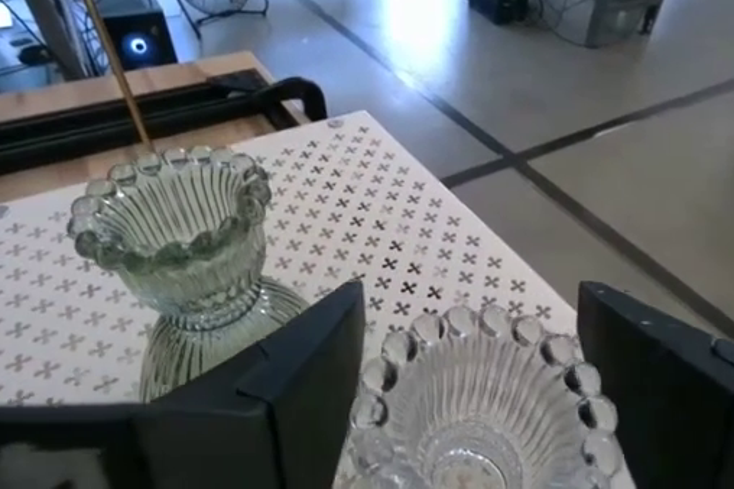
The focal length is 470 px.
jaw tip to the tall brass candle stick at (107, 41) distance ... 36.0 cm
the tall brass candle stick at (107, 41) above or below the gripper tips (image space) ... above
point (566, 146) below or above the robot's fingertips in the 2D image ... above
